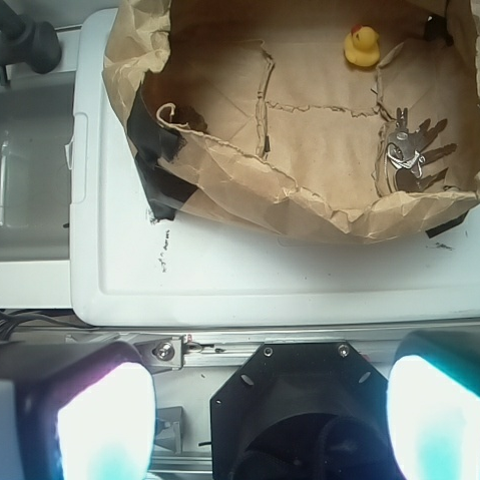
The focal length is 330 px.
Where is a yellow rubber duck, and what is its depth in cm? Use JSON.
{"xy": [361, 42], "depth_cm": 26.6}
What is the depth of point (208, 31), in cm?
28.9
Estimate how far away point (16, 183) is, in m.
0.333
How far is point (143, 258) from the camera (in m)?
0.287
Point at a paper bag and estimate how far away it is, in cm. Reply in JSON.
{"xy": [257, 130], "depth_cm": 28.6}
